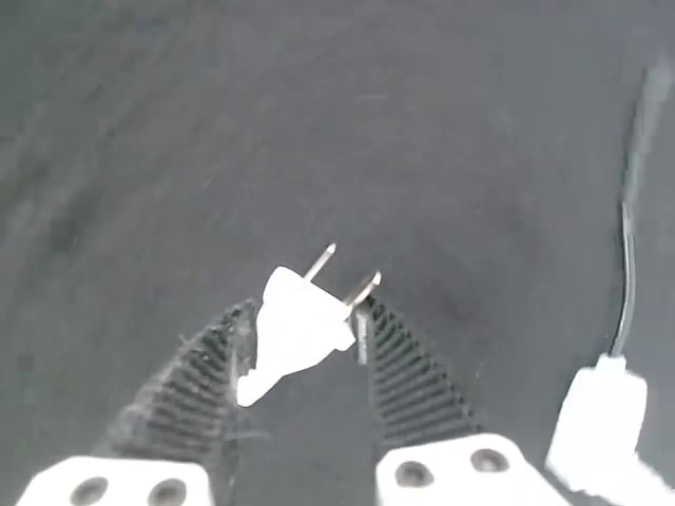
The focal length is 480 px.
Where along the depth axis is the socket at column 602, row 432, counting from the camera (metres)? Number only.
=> 0.240
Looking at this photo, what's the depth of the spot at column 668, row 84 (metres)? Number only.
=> 0.219
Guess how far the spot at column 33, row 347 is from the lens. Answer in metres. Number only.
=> 0.159
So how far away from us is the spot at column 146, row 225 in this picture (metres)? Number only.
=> 0.163
